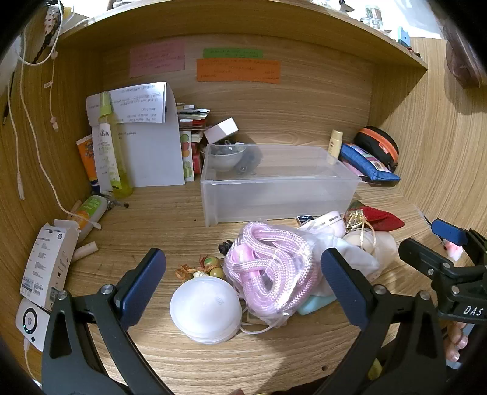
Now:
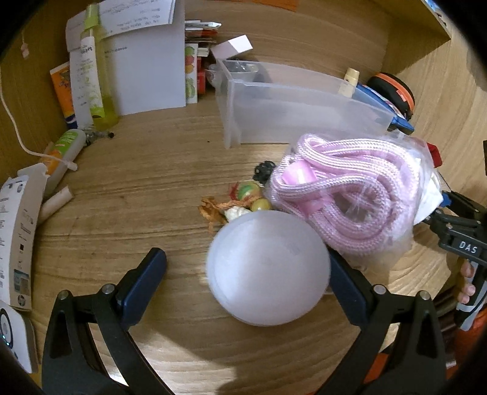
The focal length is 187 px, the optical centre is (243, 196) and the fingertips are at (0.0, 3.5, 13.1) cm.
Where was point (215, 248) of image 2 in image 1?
[176, 295]
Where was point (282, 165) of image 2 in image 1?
[233, 246]
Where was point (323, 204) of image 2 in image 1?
[251, 276]
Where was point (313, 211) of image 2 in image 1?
[245, 280]
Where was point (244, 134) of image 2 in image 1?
[220, 216]
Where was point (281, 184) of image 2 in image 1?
[230, 259]
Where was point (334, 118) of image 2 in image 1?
[306, 192]
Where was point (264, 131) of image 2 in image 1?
[238, 212]
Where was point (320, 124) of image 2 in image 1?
[293, 198]
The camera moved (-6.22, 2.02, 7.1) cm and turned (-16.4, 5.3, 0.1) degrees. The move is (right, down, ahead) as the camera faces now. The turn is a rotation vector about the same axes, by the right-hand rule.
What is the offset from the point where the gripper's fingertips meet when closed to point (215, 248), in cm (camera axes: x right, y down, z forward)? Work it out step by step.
Same point in image 1: (176, 295)
Lens distortion: too large to triangulate
Estimated depth: about 9.2 cm
Right of the camera = (x - centre x) * depth / focal length = (215 - 243) * 9.2 / 187 = -1.4 cm
Down from the camera = (y - centre y) * depth / focal length = (248 - 196) * 9.2 / 187 = 2.6 cm
From the fingertips = (right, down, depth) - fingertips = (-1.4, 2.6, 9.2) - (0.0, 3.5, 13.1) = (-1.4, -0.9, -3.9) cm
Between the fingers? maybe
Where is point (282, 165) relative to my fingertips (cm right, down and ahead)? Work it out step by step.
Same point in image 1: (233, 246)
Lens distortion: small
Corrected for the turn = (233, 246) rotated by (16.4, -5.3, -0.1) degrees = (216, 192)
Disparity in x = 216 - 282 = -66 px
Pixels from centre = 216 - 243 = -27 px
Depth = (focal length * move right - pixels from centre * move ahead) / disparity = (187 * (-6.22) - (-27) * 7.1) / (-66) = (-1163.14 - (-191.7)) / (-66) = -971.44 / (-66) = 14.7 cm
Right of the camera = (x - centre x) * depth / focal length = (282 - 243) * 14.7 / 187 = 3.1 cm
Down from the camera = (y - centre y) * depth / focal length = (165 - 196) * 14.7 / 187 = -2.4 cm
From the fingertips = (right, down, depth) - fingertips = (3.1, -2.4, 14.7) - (0.0, 3.5, 13.1) = (3.1, -5.9, 1.6) cm
Between the fingers? no
